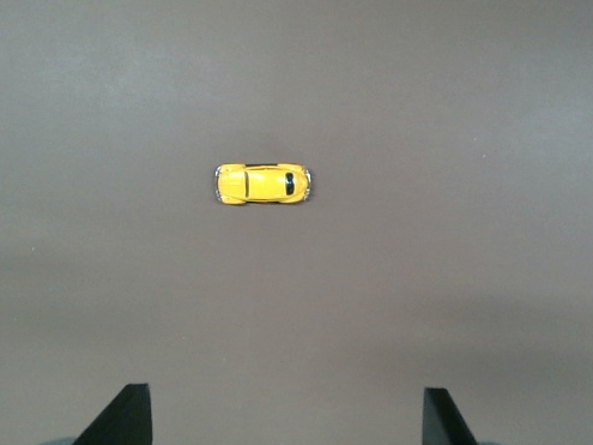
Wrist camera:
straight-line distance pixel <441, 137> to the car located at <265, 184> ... 21.7 centimetres
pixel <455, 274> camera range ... 56.3 centimetres
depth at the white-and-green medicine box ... no white-and-green medicine box in this image
